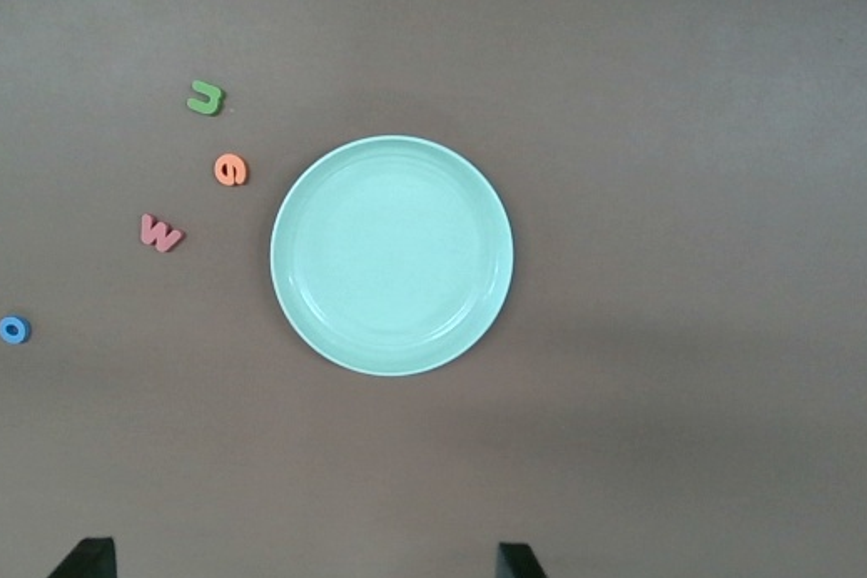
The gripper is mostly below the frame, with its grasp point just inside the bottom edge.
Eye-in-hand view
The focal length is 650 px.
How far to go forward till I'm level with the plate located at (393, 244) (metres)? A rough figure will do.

0.39m

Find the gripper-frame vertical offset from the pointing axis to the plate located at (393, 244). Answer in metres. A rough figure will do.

up 0.08m

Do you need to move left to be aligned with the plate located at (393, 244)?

no

